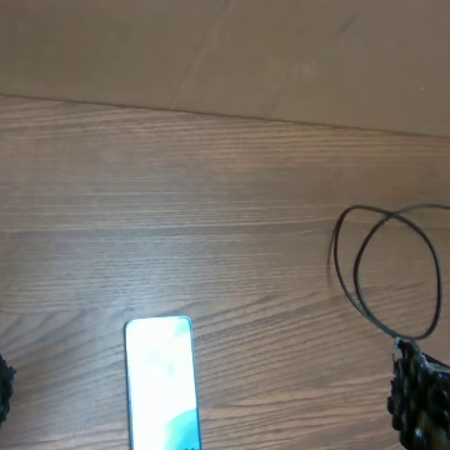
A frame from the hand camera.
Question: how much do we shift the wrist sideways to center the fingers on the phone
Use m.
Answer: 0.049 left

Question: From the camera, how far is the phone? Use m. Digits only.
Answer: 0.452

